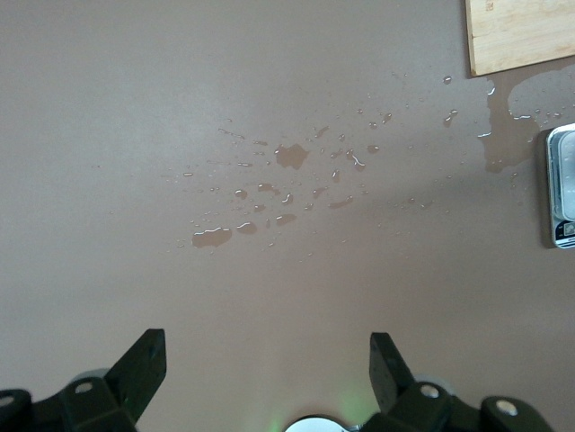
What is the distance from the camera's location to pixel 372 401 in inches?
27.15

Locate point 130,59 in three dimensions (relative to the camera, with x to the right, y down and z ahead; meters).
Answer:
(-0.252, -0.252, 0.545)

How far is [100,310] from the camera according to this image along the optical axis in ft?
2.153

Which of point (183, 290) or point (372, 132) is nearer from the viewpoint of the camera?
point (372, 132)

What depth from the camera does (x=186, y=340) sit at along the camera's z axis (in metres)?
0.668

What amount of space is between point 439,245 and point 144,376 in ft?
1.881

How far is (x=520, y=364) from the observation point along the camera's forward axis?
25.94 inches

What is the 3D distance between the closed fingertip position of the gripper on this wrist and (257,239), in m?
0.453

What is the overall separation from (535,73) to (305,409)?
28.44 inches

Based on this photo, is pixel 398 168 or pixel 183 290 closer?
pixel 398 168

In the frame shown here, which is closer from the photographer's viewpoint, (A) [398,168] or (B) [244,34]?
(B) [244,34]

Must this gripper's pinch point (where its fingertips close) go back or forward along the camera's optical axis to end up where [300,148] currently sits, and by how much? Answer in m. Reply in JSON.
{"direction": "forward", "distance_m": 0.408}

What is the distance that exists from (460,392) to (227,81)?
0.718 meters

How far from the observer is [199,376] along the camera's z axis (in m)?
0.687

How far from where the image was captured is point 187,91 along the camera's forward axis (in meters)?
0.554

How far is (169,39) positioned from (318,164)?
30.3cm

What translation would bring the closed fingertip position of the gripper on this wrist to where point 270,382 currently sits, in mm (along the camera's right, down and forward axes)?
(-28, 260, 522)

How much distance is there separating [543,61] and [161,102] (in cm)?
59.5

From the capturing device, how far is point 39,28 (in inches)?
21.15

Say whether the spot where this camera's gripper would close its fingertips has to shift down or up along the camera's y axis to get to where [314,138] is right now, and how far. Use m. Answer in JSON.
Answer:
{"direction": "up", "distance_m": 0.195}

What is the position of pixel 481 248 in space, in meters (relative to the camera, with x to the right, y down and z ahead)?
(0.334, 0.051, 0.606)

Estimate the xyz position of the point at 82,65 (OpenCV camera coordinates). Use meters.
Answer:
(-0.331, -0.246, 0.549)

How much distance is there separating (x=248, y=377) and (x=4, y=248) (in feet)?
1.675

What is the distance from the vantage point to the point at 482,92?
1.782 feet

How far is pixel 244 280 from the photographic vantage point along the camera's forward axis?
63.4cm
